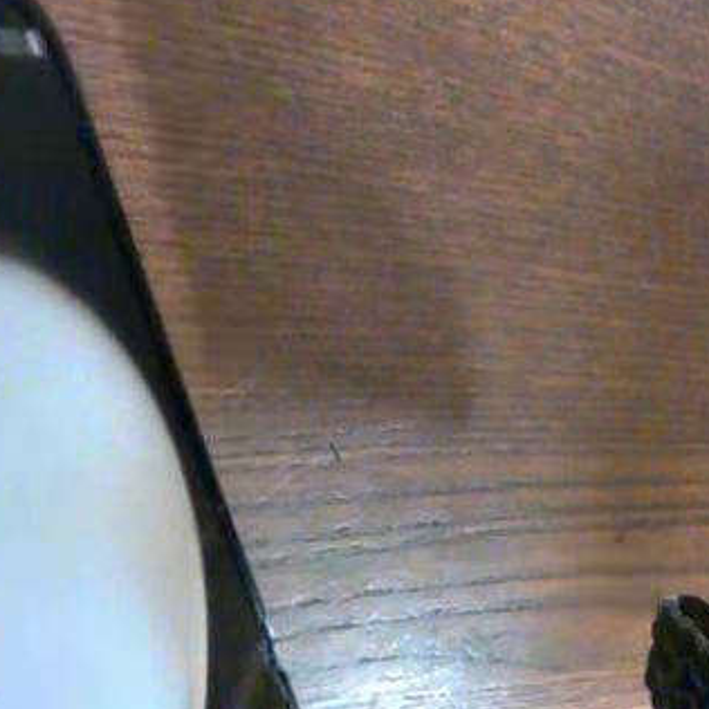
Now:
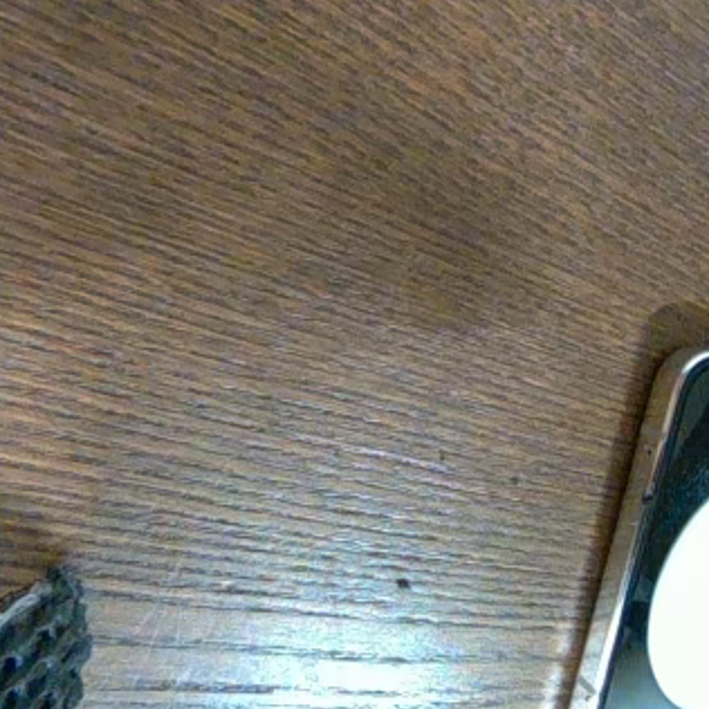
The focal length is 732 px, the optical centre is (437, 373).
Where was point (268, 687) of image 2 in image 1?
out of view
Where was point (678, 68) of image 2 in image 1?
out of view
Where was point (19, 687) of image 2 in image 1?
on the gripper
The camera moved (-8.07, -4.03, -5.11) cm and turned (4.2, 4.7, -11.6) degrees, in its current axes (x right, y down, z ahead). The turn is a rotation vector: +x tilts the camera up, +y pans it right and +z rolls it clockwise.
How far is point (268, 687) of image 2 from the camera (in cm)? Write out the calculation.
Match in image 1: out of view, so can't triangulate
Estimated depth ≈ 11.8 cm
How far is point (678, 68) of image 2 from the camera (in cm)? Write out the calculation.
Match in image 1: out of view, so can't triangulate
Estimated depth ≈ 13.2 cm
